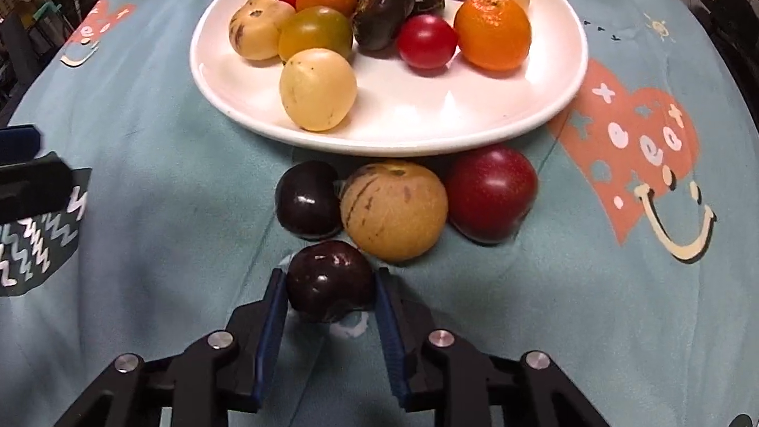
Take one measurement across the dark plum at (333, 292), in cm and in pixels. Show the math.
Physical size ≈ 3.0 cm
Endpoints: (318, 243), (342, 319)
Apparent size = √((342 - 318)² + (319 - 243)²) = 80 px
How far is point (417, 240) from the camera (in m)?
0.11
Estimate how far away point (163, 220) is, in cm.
16.3
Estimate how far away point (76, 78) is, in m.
0.27
